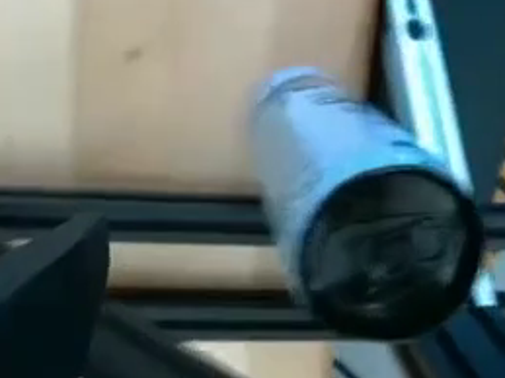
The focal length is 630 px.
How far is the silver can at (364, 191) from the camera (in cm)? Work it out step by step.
Actual size ≈ 5.6 cm
Edges: (287, 282), (412, 135)
Apparent size = √((412 − 287)² + (282 − 135)²) = 193 px
Depth = focal length × actual size ÷ apparent size = 630 × 5.6 ÷ 193 = 18.3 cm
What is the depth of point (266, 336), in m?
0.33
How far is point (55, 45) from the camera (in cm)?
30.1
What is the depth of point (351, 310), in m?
0.18
